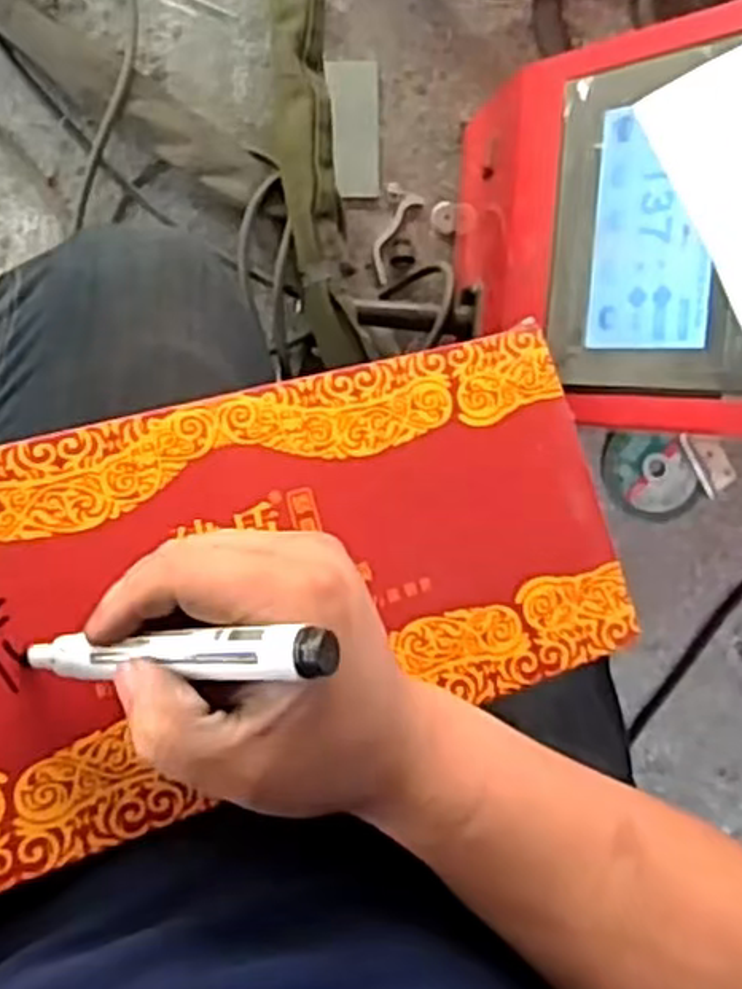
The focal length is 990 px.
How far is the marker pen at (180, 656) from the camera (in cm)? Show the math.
Edge pixels: (26, 652), (339, 652)
Actual size parallel to the image plane ≈ 10.1 cm
Size in pixels = 339 - 26 = 313 px
Depth = focal length * actual size / size in pixels = 990 * 10.1 / 313 = 31.9 cm
